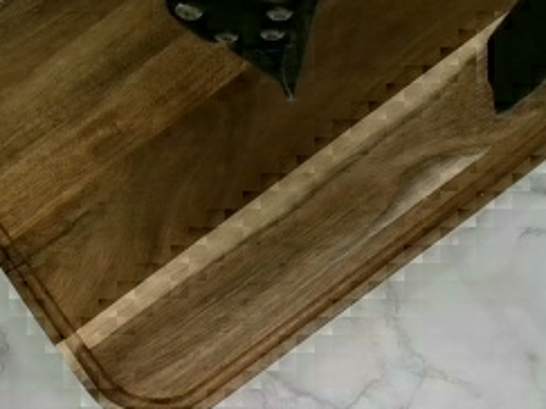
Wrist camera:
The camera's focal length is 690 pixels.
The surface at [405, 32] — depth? The camera is 45.2cm from the surface at [405, 32].
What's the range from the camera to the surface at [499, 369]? 43.1cm, roughly.
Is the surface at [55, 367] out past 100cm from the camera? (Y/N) N.
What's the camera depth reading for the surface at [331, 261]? The depth is 43.3cm.
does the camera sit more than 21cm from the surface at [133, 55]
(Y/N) Y.
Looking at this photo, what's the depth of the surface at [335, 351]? Looks like 43.7cm.
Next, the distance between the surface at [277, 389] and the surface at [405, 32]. They're about 24.3cm apart.
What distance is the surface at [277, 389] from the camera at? Maybe 43.6cm.
